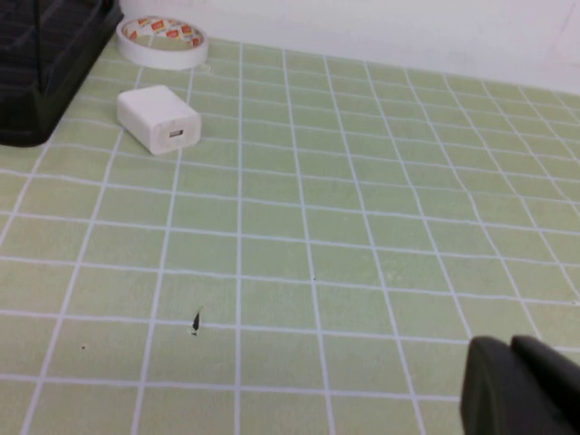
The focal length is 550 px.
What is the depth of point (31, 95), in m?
0.396
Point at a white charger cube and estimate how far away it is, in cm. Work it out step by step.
Position in the image: (151, 112)
Edge pixels: (130, 90), (187, 145)
Span in pixels = √((187 - 130)² + (145 - 90)²) = 79 px
True span ≈ 6.2 cm
Distance = focal length · true span / span in pixels = 550 · 6.2 / 79 = 43.2 cm
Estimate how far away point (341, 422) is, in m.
0.293
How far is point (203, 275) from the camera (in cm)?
35.0
